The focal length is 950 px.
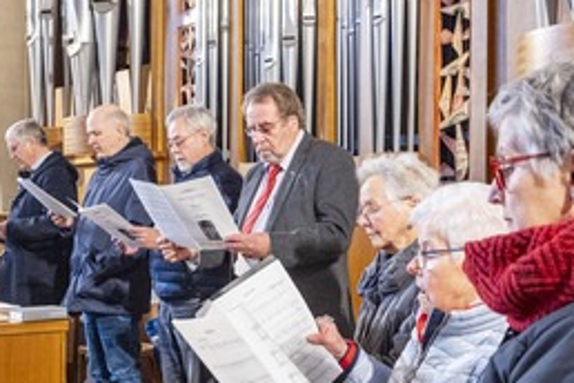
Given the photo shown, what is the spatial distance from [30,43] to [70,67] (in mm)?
706

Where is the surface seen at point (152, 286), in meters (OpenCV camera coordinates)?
(-0.52, 0.36, 3.62)

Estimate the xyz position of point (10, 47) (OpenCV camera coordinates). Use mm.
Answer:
(-2407, -1259, 8112)

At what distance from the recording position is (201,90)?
17.0ft

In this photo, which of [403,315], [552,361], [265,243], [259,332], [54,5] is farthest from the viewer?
[54,5]

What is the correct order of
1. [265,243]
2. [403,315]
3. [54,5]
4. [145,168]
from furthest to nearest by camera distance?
[54,5]
[145,168]
[265,243]
[403,315]

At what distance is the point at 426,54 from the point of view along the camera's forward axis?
4.07 metres

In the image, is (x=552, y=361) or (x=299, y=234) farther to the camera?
(x=299, y=234)

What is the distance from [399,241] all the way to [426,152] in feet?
5.26

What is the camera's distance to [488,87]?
151 inches

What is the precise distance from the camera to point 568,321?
105cm

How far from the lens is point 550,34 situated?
10.3 feet

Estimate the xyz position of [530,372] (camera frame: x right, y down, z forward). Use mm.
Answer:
(255, 194, 1061)

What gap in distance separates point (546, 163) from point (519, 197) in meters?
0.05

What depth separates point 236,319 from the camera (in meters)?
1.48

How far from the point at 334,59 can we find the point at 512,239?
3450 mm

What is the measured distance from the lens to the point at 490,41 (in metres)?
3.82

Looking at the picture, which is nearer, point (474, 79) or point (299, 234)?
point (299, 234)

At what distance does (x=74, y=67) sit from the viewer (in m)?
6.18

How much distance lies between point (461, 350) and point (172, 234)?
1250 mm

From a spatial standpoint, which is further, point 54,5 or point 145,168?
point 54,5

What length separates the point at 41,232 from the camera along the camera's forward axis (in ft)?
13.4

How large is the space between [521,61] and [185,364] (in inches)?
59.4
